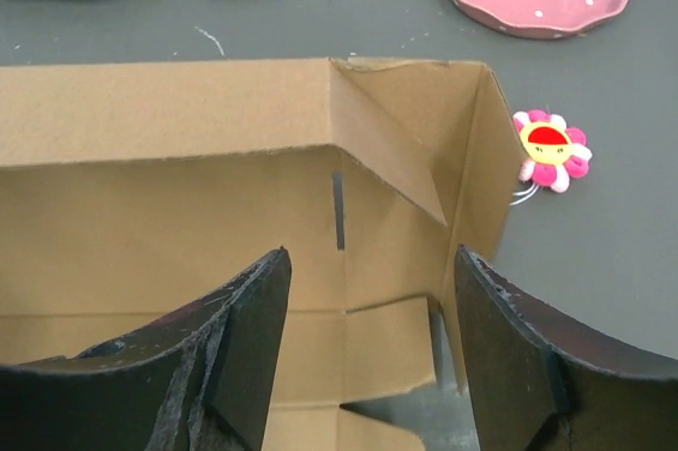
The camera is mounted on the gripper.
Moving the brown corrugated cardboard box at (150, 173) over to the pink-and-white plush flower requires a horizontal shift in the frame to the right.
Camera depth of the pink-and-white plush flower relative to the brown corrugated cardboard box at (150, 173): farther.
